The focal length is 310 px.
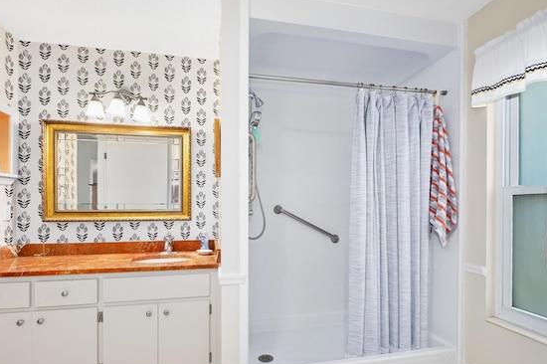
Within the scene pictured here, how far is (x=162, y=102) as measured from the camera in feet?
8.85

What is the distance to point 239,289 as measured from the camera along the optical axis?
1862 mm

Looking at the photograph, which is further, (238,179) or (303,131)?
(303,131)

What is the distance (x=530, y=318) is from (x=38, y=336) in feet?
9.68

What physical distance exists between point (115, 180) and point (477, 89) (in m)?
2.72

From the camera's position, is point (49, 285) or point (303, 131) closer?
point (49, 285)

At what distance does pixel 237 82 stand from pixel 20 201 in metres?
1.98

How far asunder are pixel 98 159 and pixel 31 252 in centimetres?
88

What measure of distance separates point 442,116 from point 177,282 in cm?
222

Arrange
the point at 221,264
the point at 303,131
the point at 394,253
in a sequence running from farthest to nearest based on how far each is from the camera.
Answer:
the point at 303,131, the point at 394,253, the point at 221,264

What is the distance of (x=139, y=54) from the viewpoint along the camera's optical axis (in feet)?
8.74

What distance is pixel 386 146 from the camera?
2.30 m

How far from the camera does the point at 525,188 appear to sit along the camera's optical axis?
1.89 meters

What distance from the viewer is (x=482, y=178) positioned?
2115 millimetres

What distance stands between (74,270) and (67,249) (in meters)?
0.61

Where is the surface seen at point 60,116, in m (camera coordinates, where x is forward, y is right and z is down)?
(2.49, -1.72, -0.52)

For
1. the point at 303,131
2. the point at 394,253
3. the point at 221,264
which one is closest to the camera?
the point at 221,264

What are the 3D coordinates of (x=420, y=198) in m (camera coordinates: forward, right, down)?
(2.26, 1.03, 0.12)

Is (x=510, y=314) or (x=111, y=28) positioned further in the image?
(x=111, y=28)

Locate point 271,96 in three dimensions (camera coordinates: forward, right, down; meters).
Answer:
(2.94, -0.03, -0.79)

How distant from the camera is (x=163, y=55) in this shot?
270 centimetres

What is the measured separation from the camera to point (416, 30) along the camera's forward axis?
2232 millimetres

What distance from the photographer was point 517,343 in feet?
6.06
